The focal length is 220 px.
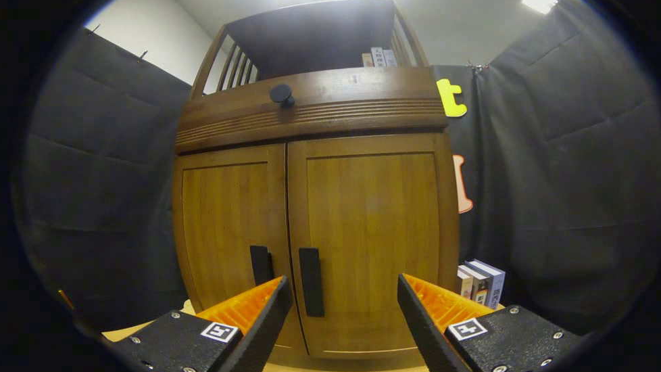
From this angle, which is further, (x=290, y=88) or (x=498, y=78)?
(x=498, y=78)

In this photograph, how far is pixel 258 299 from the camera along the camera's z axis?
0.113 meters

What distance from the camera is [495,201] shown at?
2.533ft

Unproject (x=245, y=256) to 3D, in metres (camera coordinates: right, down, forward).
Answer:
(-0.167, 0.154, 0.379)

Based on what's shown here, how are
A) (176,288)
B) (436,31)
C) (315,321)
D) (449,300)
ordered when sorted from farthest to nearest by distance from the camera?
(436,31), (176,288), (315,321), (449,300)

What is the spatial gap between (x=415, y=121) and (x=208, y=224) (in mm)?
464

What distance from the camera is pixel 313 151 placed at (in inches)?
14.74

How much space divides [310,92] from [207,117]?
25.6 cm

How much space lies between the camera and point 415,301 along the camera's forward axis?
103 mm

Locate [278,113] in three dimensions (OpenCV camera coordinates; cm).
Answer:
(-10.3, -15.7, 39.0)

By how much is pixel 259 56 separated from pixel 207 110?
0.481 m

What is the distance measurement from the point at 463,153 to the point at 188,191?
1.048m

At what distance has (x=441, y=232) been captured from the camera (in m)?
0.321

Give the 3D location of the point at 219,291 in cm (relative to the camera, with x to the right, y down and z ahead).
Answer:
(-24.9, 26.3, 38.2)

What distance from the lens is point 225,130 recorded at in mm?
415

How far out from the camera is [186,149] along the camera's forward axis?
422 millimetres

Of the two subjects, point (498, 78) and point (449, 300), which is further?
point (498, 78)

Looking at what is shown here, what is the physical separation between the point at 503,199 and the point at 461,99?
0.594 m

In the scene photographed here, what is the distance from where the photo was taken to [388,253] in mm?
336

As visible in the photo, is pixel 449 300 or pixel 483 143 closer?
pixel 449 300

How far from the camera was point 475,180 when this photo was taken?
0.822 metres

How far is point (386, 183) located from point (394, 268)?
6.52 inches

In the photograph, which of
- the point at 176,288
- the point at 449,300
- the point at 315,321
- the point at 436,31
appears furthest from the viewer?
the point at 436,31
